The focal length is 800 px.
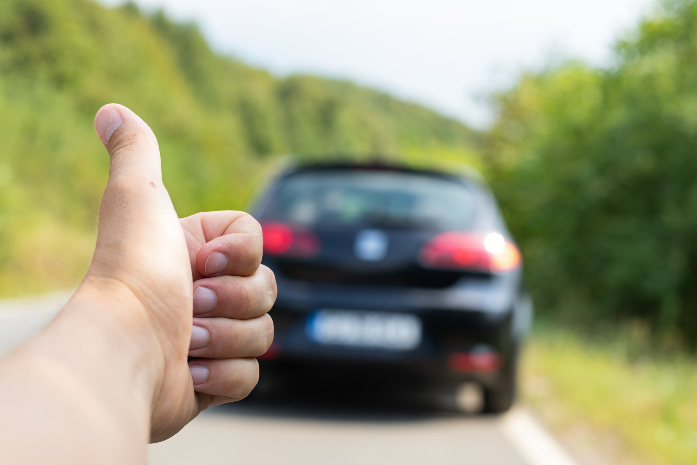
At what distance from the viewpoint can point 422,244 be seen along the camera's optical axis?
455 cm

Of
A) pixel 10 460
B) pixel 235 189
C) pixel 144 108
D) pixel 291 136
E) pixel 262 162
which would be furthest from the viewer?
pixel 291 136

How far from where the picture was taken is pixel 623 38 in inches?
394

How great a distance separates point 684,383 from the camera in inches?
235

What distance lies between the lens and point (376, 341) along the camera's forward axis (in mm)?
4458

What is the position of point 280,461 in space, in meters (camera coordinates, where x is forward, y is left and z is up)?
(3.84, 0.33, -1.10)

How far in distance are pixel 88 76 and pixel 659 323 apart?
86.0ft

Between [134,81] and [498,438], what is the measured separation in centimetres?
2963

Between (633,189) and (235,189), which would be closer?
(633,189)

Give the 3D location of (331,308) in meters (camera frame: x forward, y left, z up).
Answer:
(4.50, 0.09, -0.43)

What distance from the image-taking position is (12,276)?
16910 millimetres

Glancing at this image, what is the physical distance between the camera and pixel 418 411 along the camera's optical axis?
5064 millimetres

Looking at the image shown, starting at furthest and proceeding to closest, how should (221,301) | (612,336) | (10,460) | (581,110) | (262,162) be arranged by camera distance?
(262,162) > (581,110) > (612,336) > (221,301) > (10,460)

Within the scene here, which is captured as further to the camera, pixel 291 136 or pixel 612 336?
pixel 291 136

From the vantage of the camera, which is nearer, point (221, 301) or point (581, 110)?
point (221, 301)

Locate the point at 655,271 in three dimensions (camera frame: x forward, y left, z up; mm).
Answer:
(8500, -3267, -412)

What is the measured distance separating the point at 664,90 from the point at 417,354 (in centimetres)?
620

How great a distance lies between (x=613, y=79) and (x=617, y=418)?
6.37 meters

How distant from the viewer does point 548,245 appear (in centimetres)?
1089

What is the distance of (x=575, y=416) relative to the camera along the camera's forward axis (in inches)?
199

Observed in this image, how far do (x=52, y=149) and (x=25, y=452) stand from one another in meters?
27.4

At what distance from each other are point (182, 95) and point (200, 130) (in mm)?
2063

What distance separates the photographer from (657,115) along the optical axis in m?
9.05
